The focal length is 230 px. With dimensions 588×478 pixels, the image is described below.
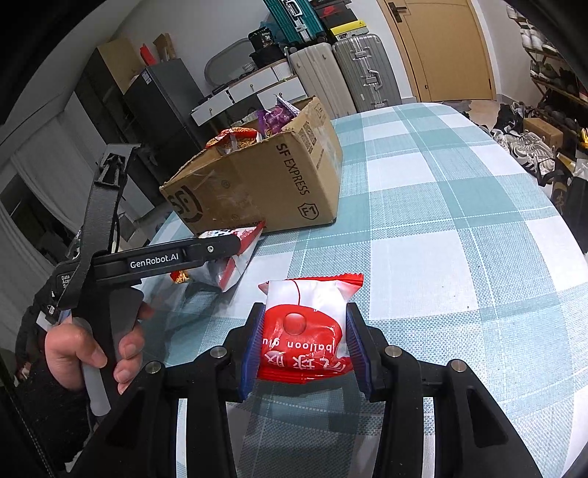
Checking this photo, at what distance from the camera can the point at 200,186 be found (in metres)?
0.212

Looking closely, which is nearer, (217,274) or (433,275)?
(433,275)

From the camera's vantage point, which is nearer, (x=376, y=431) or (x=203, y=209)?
(x=376, y=431)

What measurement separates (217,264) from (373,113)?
446 mm

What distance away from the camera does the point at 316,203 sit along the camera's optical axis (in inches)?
7.83

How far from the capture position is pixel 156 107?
1.389 m

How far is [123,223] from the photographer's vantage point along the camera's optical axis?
137.5 cm

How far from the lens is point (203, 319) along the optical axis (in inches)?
8.14

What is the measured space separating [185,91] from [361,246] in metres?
2.353

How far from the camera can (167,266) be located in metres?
0.136

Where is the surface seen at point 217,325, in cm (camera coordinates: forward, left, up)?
(19.4, 8.2, -6.6)

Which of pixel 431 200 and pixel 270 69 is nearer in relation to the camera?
pixel 431 200

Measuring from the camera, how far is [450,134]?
247 millimetres

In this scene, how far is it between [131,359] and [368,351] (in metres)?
0.185

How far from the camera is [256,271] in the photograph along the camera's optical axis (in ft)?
0.725

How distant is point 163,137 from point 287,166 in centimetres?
228.9

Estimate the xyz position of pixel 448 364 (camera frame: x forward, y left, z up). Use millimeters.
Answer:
(63, -53, -40)
